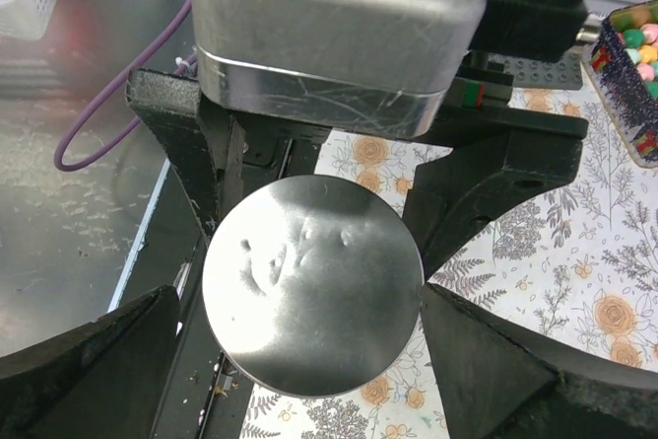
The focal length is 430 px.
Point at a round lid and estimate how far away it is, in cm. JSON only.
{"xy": [312, 281], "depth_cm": 15.7}
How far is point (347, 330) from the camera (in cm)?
15.4
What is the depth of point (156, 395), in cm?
12.8
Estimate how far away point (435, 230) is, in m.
0.161
